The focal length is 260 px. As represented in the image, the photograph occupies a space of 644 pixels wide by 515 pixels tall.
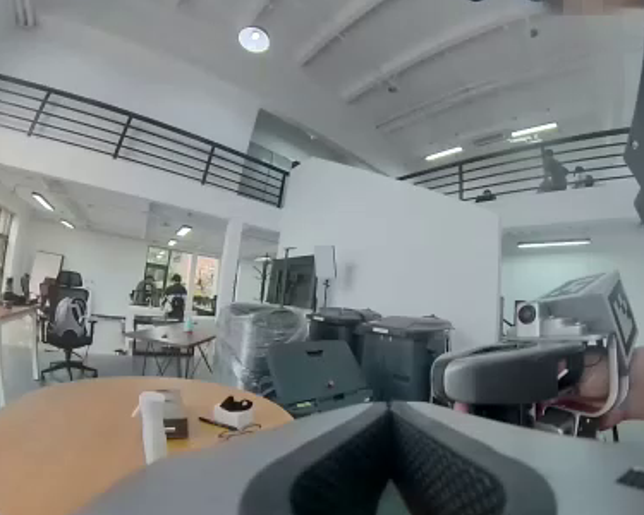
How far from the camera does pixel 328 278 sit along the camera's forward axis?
4.30 metres

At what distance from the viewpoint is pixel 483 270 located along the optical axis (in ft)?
8.61

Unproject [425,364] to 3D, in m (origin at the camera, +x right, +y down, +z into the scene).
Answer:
(0.861, 0.947, 2.012)

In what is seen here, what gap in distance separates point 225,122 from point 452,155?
7838 mm

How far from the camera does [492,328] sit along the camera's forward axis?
2.40m

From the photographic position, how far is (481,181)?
4.99m

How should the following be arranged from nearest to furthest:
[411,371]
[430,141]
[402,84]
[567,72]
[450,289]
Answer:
[411,371]
[450,289]
[567,72]
[402,84]
[430,141]

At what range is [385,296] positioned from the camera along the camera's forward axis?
372.5 centimetres

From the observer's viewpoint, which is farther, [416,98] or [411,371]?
[416,98]

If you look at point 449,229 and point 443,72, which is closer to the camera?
point 449,229

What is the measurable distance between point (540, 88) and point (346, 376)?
8938mm

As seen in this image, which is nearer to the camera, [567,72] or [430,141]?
[567,72]

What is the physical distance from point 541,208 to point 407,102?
5943mm

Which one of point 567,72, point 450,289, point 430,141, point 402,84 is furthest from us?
point 430,141

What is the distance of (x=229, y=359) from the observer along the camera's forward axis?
7.670 ft

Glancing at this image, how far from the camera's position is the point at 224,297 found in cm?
618.4

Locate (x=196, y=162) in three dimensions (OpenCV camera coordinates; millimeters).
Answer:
(-3011, -2208, 5971)

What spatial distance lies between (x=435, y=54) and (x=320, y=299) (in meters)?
6.96

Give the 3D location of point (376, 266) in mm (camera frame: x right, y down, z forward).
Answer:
(846, 146, 3972)

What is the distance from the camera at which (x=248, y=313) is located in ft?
7.81

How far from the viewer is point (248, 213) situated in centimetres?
649.9

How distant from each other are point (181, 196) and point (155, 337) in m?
3.92

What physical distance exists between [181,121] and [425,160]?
8.71 metres
